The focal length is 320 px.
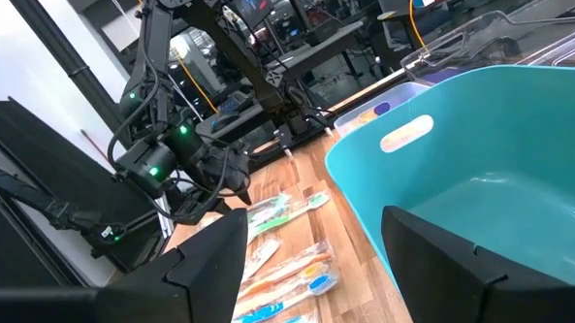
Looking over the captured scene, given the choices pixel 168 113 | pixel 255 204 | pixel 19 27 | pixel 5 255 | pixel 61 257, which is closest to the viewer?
pixel 168 113

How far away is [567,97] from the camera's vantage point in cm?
22.8

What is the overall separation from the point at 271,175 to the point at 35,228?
101.90 inches

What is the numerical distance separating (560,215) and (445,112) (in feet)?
0.437

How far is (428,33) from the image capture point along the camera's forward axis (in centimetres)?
291.2

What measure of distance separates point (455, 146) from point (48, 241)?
3.007 m

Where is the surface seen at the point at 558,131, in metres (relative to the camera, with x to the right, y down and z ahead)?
(0.216, -0.024, 0.248)

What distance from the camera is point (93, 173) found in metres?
2.890

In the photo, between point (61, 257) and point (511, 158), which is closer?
point (511, 158)

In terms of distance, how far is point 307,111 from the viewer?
0.769 m

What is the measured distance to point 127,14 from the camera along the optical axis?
12.125 ft

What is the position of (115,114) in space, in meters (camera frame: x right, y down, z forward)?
(-0.378, -0.102, 0.699)

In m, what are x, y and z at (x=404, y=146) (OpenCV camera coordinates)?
(0.125, -0.015, 0.335)

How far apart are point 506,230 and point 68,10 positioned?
13.509ft

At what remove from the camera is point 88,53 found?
3302mm

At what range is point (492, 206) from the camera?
30.2cm

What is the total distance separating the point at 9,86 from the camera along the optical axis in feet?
9.596

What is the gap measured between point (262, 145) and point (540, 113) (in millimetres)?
680

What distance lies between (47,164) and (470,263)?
3049 millimetres

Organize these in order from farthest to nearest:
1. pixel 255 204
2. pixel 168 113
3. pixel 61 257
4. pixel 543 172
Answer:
pixel 61 257
pixel 255 204
pixel 168 113
pixel 543 172

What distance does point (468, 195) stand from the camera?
329mm

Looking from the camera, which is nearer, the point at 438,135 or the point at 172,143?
the point at 438,135

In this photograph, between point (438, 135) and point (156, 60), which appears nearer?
point (438, 135)
